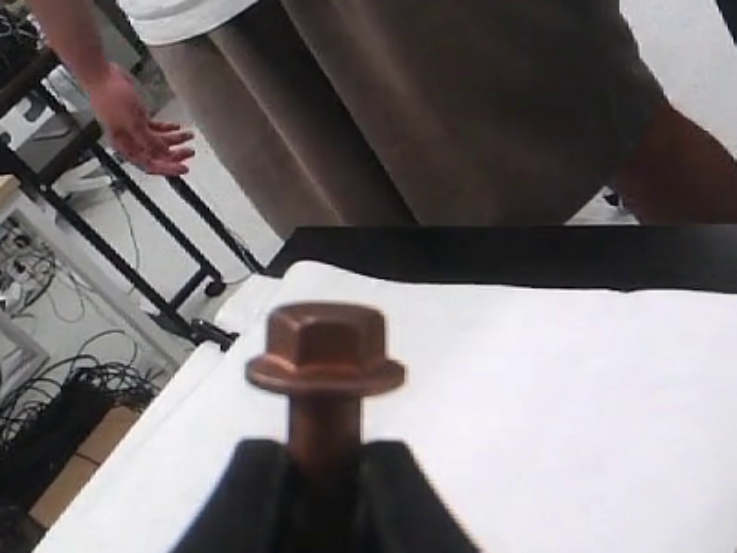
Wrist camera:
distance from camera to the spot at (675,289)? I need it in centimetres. 54.3
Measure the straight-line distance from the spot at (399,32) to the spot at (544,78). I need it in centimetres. 13.9
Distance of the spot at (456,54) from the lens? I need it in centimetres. 75.0
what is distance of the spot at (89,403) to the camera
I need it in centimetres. 206.9
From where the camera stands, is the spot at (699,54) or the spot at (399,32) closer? spot at (399,32)
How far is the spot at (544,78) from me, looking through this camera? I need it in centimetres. 78.4
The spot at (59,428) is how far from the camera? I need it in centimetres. 204.0
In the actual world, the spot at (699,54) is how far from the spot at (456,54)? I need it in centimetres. 153.1
